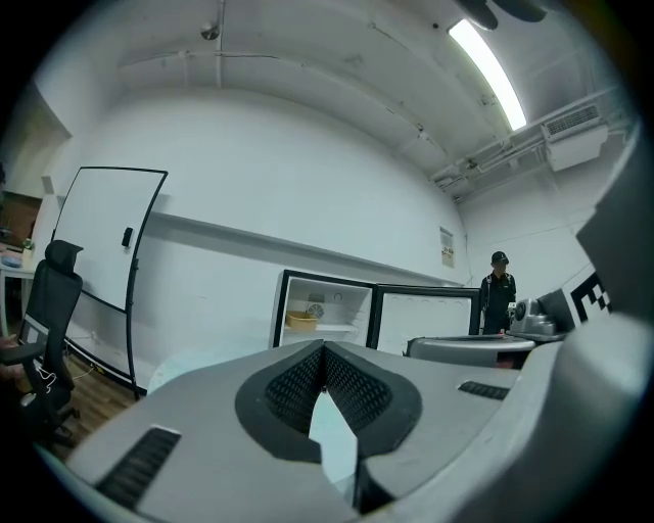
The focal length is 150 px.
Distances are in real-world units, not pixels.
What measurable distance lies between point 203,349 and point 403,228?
201.5 cm

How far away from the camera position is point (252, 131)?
993 millimetres

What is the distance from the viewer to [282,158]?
106.9 centimetres

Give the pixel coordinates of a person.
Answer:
[498, 296]

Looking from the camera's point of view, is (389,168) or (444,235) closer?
(389,168)

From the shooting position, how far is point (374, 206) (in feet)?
4.468

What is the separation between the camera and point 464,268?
2006 millimetres

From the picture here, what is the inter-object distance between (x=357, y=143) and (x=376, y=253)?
4.044 ft

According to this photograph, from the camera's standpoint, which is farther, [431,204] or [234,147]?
[431,204]

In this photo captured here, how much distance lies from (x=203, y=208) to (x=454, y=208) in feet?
10.889

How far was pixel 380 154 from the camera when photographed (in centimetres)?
154.5

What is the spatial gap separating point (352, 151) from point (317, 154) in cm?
41.9

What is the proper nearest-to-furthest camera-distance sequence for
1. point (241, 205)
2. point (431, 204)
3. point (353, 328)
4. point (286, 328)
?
point (286, 328)
point (353, 328)
point (241, 205)
point (431, 204)

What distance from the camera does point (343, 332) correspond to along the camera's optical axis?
78.5 centimetres

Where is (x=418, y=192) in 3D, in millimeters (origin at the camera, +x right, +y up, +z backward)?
(1171, 881, -1720)

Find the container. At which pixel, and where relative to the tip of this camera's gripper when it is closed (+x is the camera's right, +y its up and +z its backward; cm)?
[300,320], offset (-10.8, -17.1, -44.2)

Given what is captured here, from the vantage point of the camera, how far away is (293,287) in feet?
2.452

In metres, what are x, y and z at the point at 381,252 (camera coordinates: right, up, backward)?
(0.481, 0.071, -1.321)

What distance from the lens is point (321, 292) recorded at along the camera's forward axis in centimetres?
79.5
